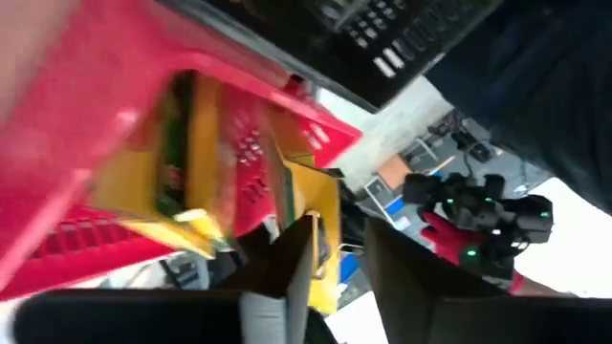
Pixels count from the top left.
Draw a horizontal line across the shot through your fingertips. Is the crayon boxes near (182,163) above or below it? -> Above.
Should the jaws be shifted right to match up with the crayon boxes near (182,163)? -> no
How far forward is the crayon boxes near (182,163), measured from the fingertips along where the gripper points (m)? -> Approximately 0.006 metres.
